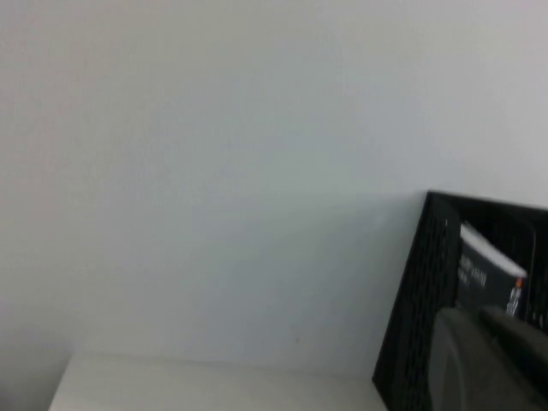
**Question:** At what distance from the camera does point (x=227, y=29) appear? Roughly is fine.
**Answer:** About 21 inches.

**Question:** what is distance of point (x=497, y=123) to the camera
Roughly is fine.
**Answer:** About 24 inches.

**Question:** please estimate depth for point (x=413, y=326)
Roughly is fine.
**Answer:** About 24 inches.

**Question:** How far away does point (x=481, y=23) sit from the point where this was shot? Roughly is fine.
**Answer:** About 23 inches.

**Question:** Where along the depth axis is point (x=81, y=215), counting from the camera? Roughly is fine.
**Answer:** About 22 inches.

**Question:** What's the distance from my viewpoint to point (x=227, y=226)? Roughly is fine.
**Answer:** About 23 inches.

